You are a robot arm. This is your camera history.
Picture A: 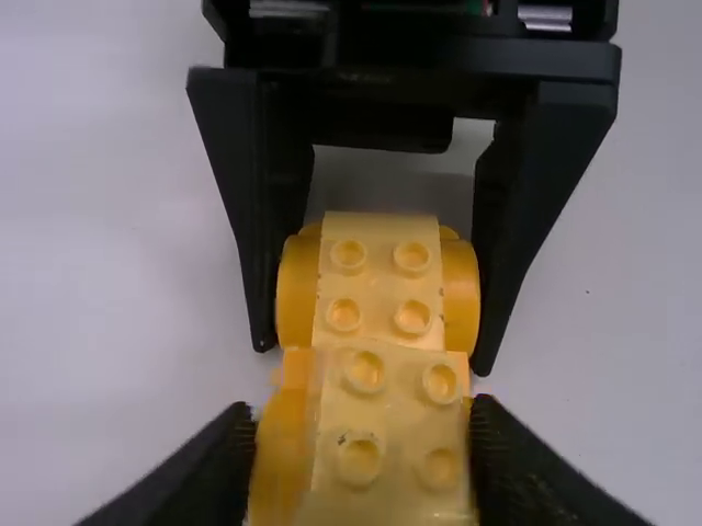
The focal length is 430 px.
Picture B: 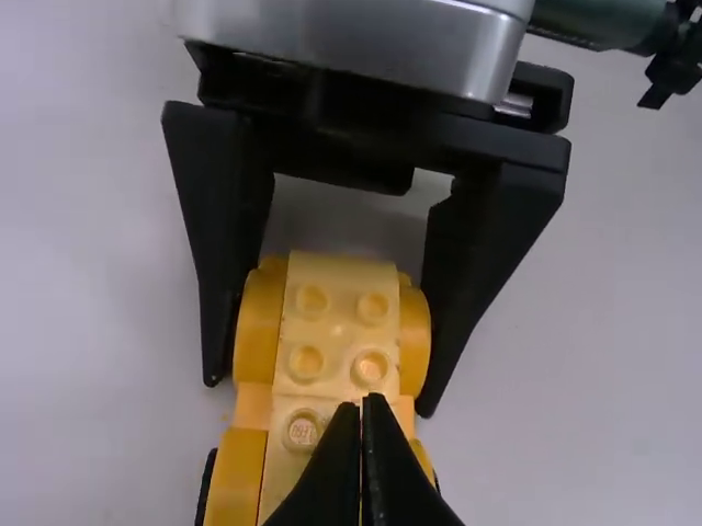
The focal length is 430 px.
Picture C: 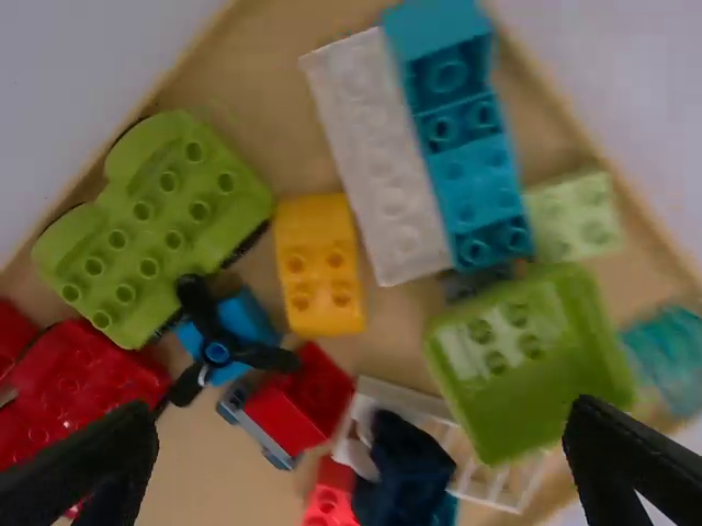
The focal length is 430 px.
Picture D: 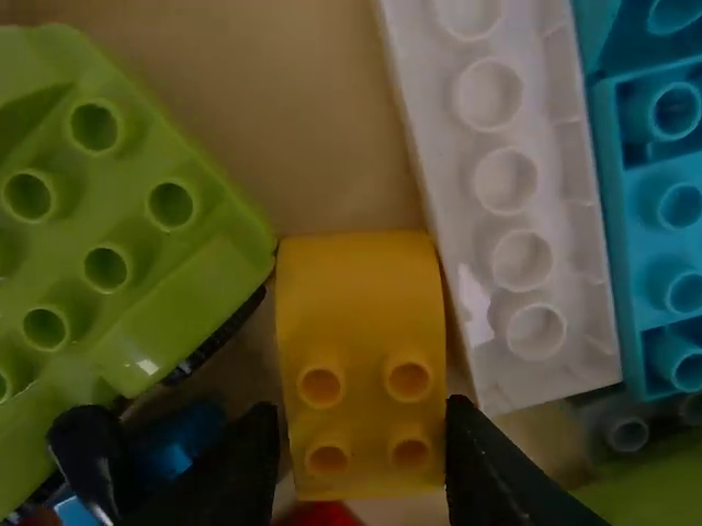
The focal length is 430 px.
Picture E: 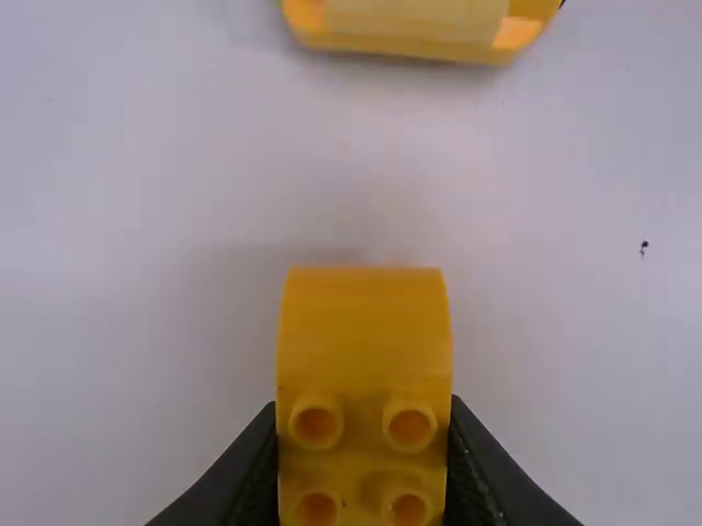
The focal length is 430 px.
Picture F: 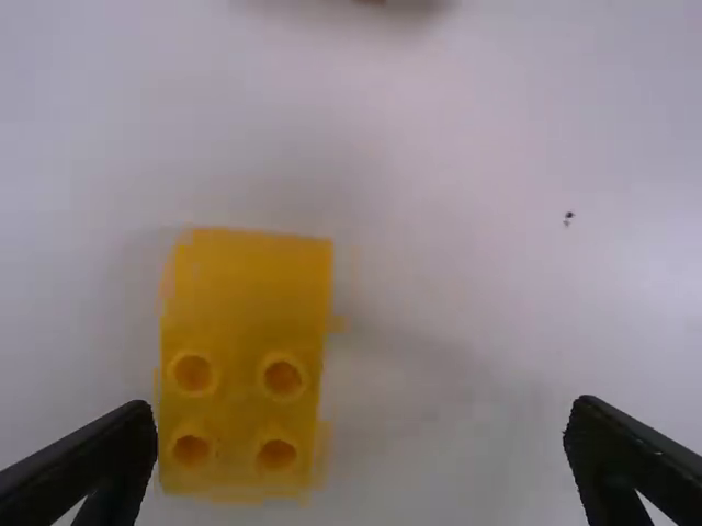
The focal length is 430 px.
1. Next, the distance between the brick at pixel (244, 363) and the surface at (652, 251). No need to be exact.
102 mm
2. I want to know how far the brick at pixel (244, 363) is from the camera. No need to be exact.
82 mm
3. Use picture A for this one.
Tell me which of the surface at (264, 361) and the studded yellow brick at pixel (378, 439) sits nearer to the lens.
The studded yellow brick at pixel (378, 439)
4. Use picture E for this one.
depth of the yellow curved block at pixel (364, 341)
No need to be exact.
76 mm
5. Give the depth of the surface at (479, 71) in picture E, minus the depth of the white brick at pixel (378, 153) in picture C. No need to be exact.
-70 mm
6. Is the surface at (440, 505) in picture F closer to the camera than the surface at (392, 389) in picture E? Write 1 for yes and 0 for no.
0
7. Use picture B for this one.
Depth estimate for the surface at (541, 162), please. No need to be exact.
104 mm
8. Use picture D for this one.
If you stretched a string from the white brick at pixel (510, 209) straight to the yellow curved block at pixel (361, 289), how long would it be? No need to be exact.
32 mm
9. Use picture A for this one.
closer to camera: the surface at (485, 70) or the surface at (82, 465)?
The surface at (485, 70)
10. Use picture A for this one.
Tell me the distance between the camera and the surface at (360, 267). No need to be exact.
107 mm
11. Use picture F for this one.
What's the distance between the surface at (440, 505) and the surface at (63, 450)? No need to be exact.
93 mm
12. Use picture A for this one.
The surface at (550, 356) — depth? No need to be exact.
142 mm
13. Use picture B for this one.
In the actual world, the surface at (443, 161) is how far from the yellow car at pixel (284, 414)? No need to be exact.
76 mm
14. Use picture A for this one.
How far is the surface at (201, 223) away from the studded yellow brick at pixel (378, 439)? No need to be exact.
115 mm
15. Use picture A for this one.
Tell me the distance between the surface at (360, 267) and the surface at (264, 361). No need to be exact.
54 mm
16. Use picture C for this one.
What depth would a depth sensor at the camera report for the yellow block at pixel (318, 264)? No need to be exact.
176 mm
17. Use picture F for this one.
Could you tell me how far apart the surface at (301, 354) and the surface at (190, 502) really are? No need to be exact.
62 mm
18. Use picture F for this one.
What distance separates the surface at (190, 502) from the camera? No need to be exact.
110 mm
